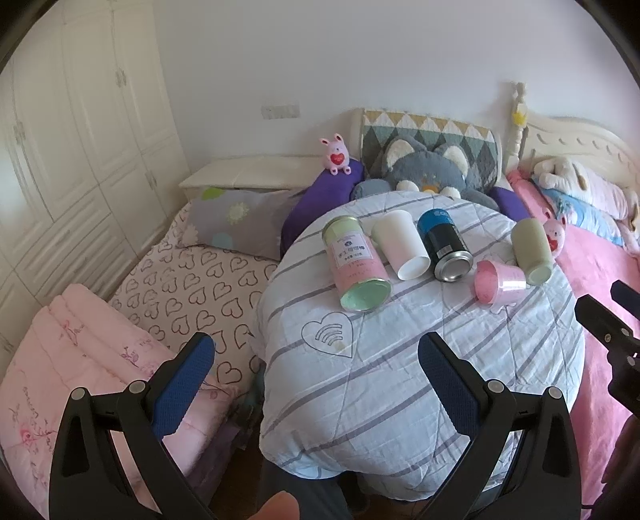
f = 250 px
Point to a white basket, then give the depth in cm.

White basket not found.

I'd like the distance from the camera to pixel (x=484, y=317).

Approximately 27.8 cm.

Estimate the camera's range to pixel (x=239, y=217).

Approximately 105.8 cm.

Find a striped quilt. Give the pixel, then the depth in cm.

(x=400, y=360), 25.4 cm

